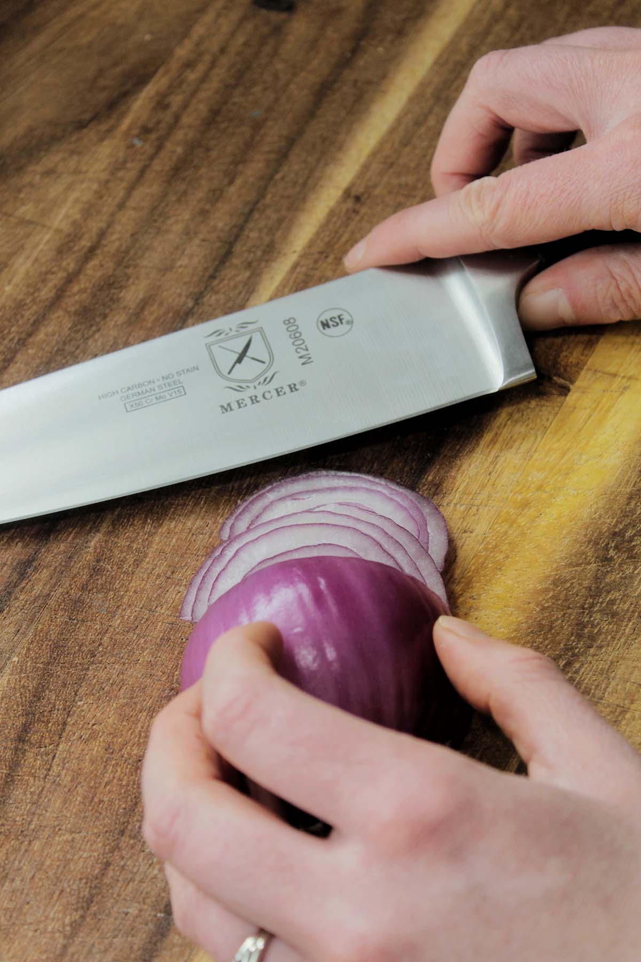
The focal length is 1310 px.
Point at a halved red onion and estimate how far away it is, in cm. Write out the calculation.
Pixel: (340, 636)
Edges: (217, 599), (442, 673)
Span in pixels = sqrt((442 - 217)^2 + (673 - 599)^2) = 237 px
Real span: about 6.5 cm
Distance from the camera = focal length * real span / span in pixels = 1310 * 6.5 / 237 = 35.9 cm
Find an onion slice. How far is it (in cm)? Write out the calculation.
Pixel: (306, 536)
Edges: (202, 565), (417, 542)
Span in pixels = sqrt((417 - 202)^2 + (565 - 542)^2) = 216 px
Real span: about 6.7 cm
Distance from the camera = focal length * real span / span in pixels = 1310 * 6.7 / 216 = 40.6 cm
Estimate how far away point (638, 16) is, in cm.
55.2
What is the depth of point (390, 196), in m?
0.51
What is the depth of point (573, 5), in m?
0.56
